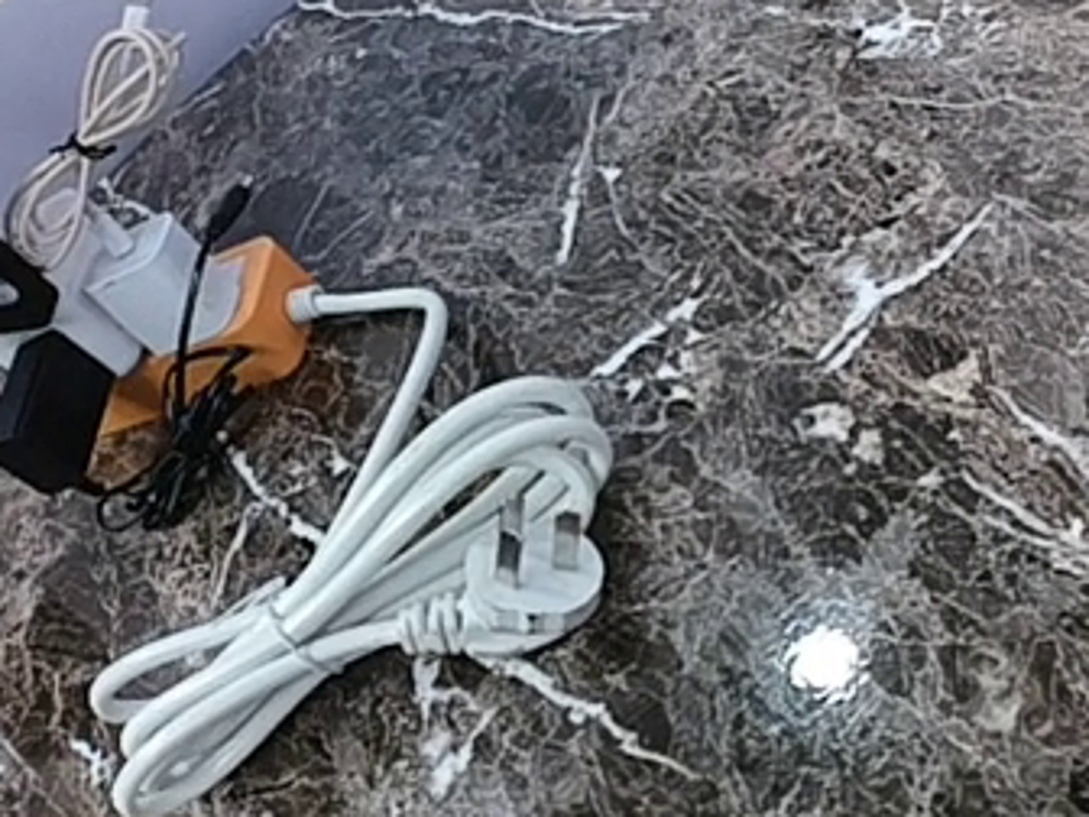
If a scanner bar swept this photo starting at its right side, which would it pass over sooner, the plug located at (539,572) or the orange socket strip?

The plug.

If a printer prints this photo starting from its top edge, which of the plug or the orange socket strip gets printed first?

The orange socket strip.

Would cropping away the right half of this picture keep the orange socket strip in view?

Yes.

